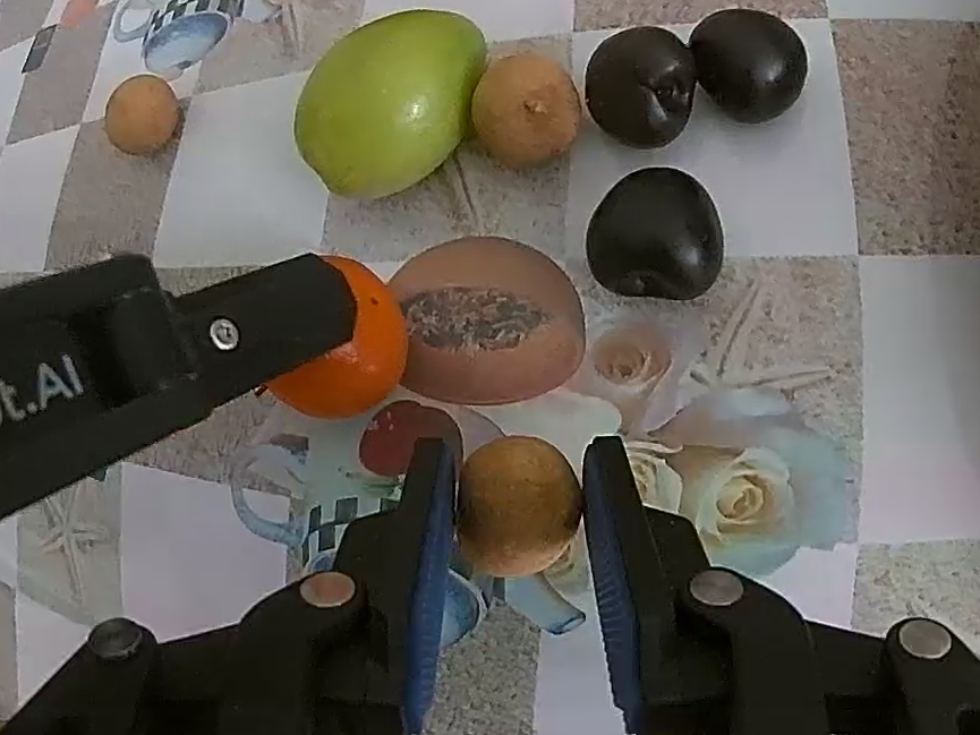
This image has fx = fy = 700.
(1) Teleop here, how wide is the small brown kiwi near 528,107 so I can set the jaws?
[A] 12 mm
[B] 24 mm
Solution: [B]
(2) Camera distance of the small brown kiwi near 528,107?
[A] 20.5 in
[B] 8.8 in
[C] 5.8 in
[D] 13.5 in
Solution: [C]
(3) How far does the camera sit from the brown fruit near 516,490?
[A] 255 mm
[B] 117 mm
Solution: [B]
